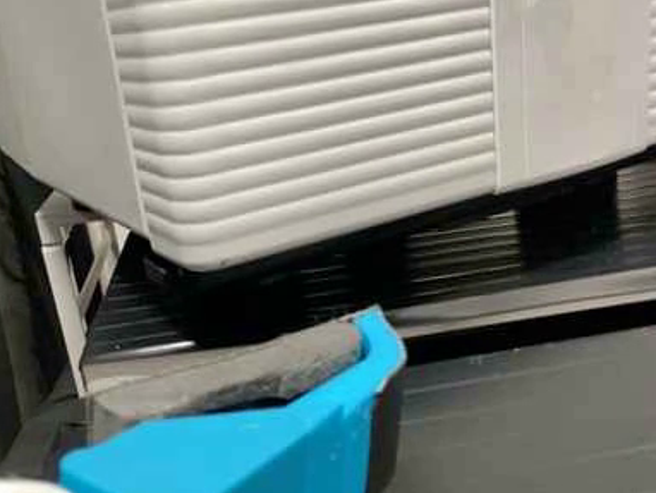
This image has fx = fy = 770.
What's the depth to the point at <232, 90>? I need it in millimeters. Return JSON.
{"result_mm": 264}
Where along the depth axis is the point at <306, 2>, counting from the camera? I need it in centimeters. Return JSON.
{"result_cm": 26.3}
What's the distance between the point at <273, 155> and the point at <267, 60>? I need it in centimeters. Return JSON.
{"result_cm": 3.4}
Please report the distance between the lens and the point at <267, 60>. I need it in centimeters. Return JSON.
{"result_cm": 26.5}
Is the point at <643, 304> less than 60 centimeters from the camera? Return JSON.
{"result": true}
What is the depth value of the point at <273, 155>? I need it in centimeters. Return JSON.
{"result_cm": 27.8}
